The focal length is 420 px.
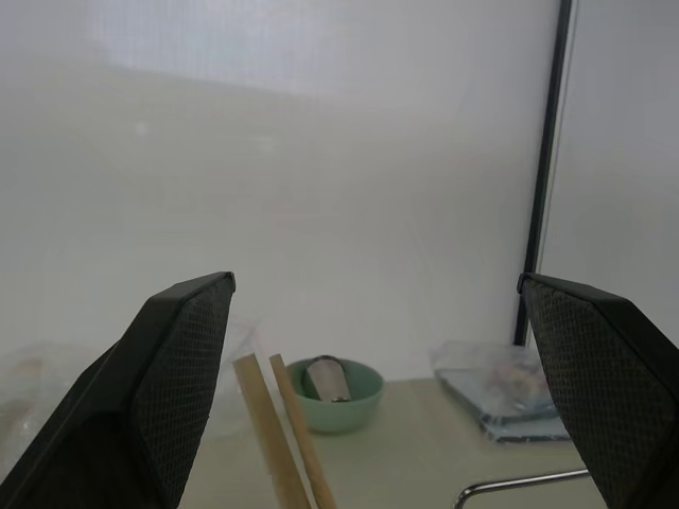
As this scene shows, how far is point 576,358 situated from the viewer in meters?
0.080

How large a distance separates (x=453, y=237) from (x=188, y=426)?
2.554 ft

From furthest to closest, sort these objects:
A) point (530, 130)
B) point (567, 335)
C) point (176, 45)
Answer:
point (530, 130) > point (176, 45) > point (567, 335)

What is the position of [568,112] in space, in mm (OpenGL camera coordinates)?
(447, 281, -812)

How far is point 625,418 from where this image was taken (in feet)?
0.220

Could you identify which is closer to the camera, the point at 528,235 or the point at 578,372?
the point at 578,372

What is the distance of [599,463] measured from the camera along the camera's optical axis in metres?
0.073

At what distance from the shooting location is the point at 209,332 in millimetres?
87

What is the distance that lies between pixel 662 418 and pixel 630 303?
0.022m

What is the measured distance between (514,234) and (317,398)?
53.2 centimetres

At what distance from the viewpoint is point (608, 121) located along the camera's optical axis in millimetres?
837

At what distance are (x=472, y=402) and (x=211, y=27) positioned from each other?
650 millimetres

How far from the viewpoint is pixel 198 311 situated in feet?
0.262

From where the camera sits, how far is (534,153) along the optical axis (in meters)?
0.836

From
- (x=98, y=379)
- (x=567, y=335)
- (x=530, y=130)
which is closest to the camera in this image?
(x=98, y=379)

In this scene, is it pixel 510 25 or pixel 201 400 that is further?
pixel 510 25

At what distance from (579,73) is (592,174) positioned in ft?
0.657

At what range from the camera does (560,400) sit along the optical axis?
0.085m

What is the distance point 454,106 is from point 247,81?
0.384 metres

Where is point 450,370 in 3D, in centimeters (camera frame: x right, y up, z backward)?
(19.0, -19.8, -72.0)

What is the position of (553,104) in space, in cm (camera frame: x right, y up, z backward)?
(42.5, 30.3, -82.6)

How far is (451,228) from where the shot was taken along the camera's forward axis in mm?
805
